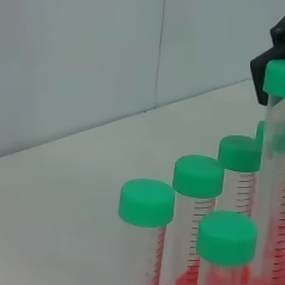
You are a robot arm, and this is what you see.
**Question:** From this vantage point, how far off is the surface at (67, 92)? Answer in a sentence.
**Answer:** In this image, the depth of the surface at (67, 92) is roughly 62.5 cm.

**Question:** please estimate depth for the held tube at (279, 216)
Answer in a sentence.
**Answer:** In camera coordinates, the held tube at (279, 216) has a depth of 31.0 cm.

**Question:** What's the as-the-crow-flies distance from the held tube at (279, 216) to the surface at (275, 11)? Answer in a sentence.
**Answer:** Going straight from the held tube at (279, 216) to the surface at (275, 11) covers 57.3 cm.

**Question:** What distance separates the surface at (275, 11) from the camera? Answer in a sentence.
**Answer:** Measured from the camera, the surface at (275, 11) is 84.4 cm away.

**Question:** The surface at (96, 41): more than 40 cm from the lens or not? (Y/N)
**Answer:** Y

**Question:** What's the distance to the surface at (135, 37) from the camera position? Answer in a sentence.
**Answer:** In this image, the depth of the surface at (135, 37) is roughly 66.8 cm.

